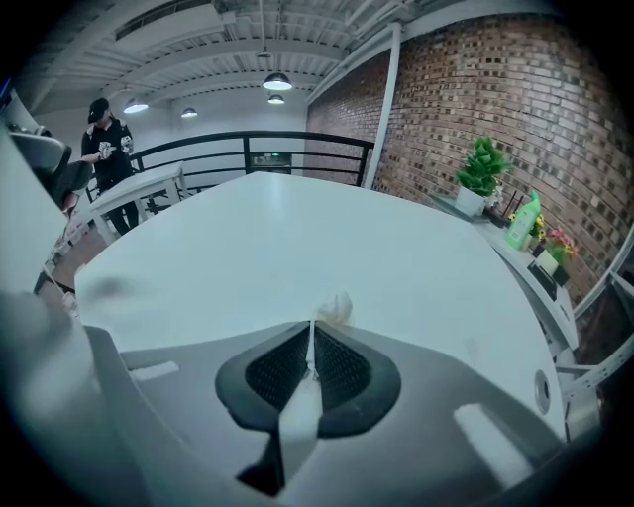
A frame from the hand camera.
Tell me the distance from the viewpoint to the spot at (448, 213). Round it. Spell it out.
eighteen inches
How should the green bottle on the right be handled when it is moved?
Grip its body gently and keep it upright.
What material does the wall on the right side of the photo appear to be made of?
Brick
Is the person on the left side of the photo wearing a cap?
Yes, the person is wearing a dark cap.
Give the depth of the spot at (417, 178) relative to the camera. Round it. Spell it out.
forty-four inches
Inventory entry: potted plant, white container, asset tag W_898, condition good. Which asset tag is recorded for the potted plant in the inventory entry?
W_898
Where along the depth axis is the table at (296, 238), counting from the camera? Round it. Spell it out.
eight inches
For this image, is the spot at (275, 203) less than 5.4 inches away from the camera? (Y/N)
N
